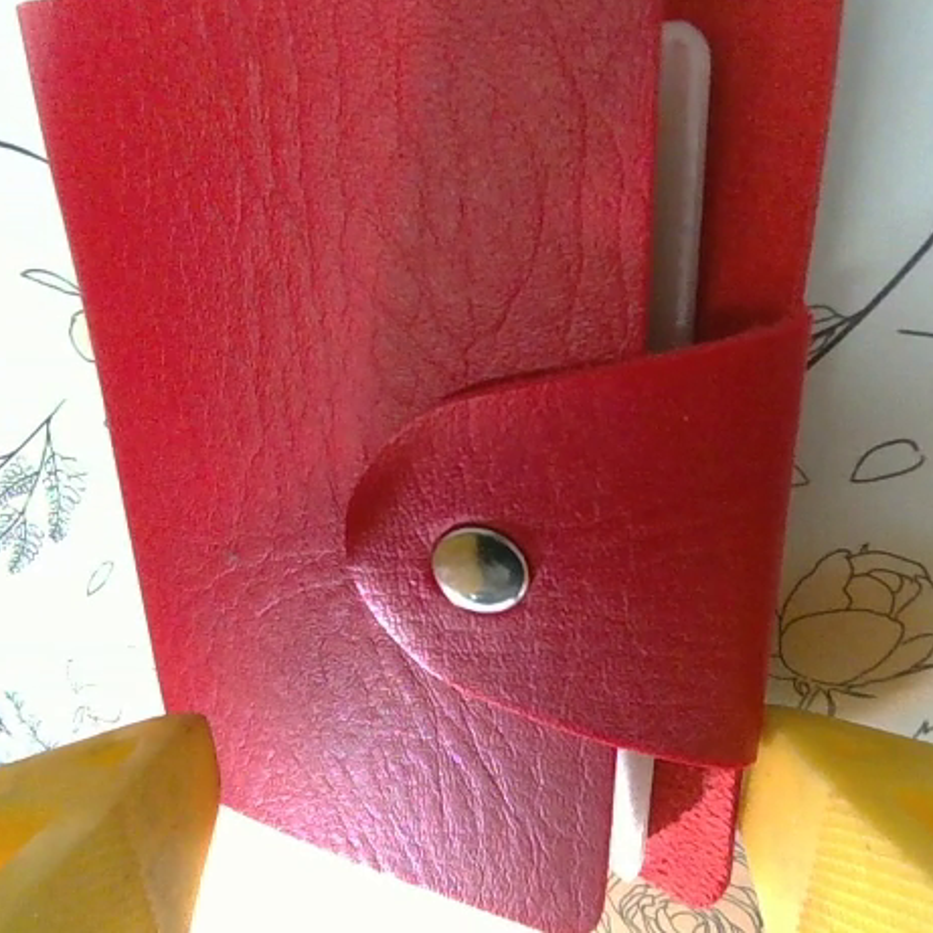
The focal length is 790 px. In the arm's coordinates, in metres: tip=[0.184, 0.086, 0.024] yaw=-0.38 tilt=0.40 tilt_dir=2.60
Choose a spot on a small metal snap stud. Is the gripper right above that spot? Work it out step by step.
Small metal snap stud: pixel (480, 567)
Spot straight below the gripper: (475, 747)
Error right in the image ~ 0.004 m
Error up in the image ~ 0.030 m
Image right, in the arm's axes = (cos(yaw), sin(yaw)) = (cos(-0.38), sin(-0.38)) = (0.929, -0.371)
Image up, in the arm's axes = (-sin(yaw), cos(yaw)) = (0.371, 0.929)
Move = error right * image right + error up * image up = 0.004 * (0.929, -0.371) + 0.030 * (0.371, 0.929) = (0.015, 0.026) m
New position = tip + move = (0.184, 0.086) + (0.015, 0.026) = (0.199, 0.112) m
Length of the move = sqrt(0.015**2 + 0.026**2) = 0.030 m
Lined up (within 0.02 m)? 0.030 >= 0.02, so no
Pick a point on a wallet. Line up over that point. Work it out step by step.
Wallet: pixel (353, 185)
Spot straight below the gripper: (475, 747)
Error right in the image ~ -0.009 m
Error up in the image ~ 0.063 m
Image right, in the arm's axes = (cos(yaw), sin(yaw)) = (cos(-0.38), sin(-0.38)) = (0.929, -0.371)
Image up, in the arm's axes = (-sin(yaw), cos(yaw)) = (0.371, 0.929)
Move = error right * image right + error up * image up = -0.009 * (0.929, -0.371) + 0.063 * (0.371, 0.929) = (0.015, 0.062) m
New position = tip + move = (0.184, 0.086) + (0.015, 0.062) = (0.199, 0.148) m
Length of the move = sqrt(0.015**2 + 0.062**2) = 0.064 m
Lined up before the move (within 0.02 m)? 0.064 >= 0.02, so no
